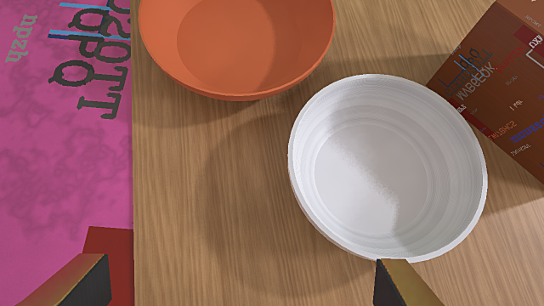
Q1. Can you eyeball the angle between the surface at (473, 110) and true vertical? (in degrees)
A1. 0

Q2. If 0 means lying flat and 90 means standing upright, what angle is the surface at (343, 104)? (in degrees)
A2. 54

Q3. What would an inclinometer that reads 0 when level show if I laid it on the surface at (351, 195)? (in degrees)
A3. 0

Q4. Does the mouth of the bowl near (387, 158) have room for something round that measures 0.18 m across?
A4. no

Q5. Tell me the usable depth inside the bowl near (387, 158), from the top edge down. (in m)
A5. 0.03

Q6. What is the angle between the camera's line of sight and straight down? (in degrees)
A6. 22

